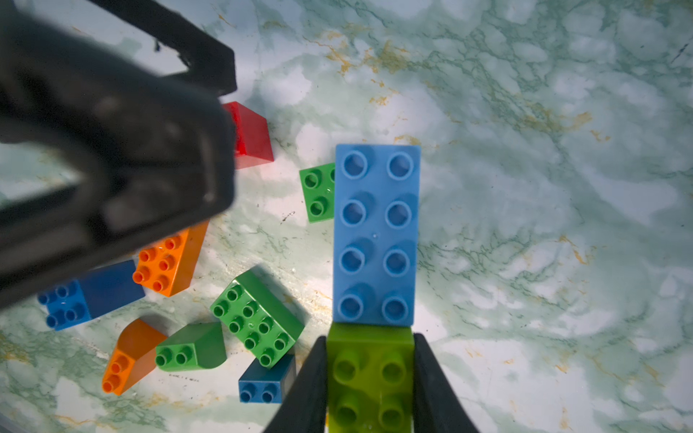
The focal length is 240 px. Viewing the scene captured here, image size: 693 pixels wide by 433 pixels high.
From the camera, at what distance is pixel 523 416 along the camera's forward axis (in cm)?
18.7

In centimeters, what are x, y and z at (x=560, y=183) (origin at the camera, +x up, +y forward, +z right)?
(1.9, 17.3, 14.3)

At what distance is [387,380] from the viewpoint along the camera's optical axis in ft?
0.26

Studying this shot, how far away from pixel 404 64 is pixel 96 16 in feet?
0.81

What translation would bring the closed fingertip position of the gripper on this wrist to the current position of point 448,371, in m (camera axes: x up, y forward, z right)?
(-0.066, 0.095, 0.069)

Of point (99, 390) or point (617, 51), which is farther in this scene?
point (99, 390)

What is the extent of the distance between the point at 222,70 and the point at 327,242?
0.12 metres

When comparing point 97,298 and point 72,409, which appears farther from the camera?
point 72,409

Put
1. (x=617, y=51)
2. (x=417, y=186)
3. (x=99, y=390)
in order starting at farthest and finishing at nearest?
(x=99, y=390) > (x=617, y=51) > (x=417, y=186)

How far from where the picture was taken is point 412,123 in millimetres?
179

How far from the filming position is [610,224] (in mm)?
173

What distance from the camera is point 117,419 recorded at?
0.22m

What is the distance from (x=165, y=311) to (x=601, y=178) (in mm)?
355

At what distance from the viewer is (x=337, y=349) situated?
3.22 inches

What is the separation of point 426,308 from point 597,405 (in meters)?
0.14

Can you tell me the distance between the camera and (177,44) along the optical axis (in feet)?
0.28

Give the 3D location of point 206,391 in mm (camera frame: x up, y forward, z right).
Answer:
(-145, 209, -133)

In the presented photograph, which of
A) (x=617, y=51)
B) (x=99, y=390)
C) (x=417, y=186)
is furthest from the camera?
(x=99, y=390)

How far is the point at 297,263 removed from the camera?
194 millimetres

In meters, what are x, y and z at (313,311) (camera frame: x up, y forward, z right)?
(-0.076, 0.195, -0.038)

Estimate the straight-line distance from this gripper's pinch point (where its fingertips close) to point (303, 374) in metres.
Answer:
0.03

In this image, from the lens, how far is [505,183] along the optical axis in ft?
0.58

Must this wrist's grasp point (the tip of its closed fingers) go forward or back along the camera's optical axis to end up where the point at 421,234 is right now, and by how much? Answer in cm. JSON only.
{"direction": "forward", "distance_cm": 8.9}

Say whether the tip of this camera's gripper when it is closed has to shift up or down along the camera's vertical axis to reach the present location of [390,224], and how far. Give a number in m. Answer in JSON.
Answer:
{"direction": "up", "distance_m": 0.046}

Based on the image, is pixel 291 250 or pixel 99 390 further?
pixel 99 390

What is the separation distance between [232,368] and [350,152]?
8.42 inches

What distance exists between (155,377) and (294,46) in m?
0.28
